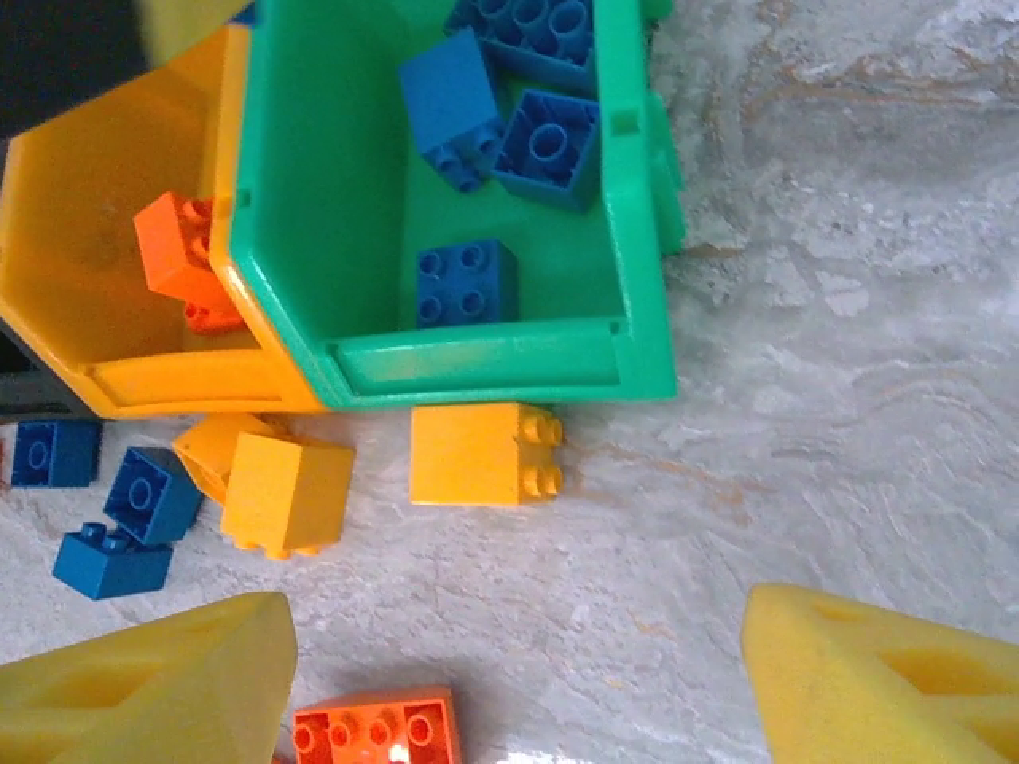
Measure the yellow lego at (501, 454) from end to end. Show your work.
Physical size ≈ 4.7 cm
Edge pixels: (411, 454), (553, 454)
Size in the image = 553 - 411 = 142 px
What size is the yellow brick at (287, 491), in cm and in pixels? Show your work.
Physical size ≈ 4.2 cm
Edge pixels: (275, 557), (297, 441)
Size in the image = √((297 - 275)² + (557 - 441)²) = 118 px
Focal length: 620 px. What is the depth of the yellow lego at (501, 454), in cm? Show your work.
Depth = focal length · physical size / size in the image = 620 · 4.7 / 142 = 20.5 cm
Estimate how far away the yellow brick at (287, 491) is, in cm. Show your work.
Depth = focal length · physical size / size in the image = 620 · 4.2 / 118 = 22.1 cm
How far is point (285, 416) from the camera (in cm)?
26.6
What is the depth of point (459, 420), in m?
0.198
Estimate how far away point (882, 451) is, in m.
0.178
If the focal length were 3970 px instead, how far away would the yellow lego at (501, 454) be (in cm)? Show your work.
Depth = focal length · physical size / size in the image = 3970 · 4.7 / 142 = 131.4 cm
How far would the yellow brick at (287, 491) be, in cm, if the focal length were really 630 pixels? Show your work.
Depth = focal length · physical size / size in the image = 630 · 4.2 / 118 = 22.4 cm
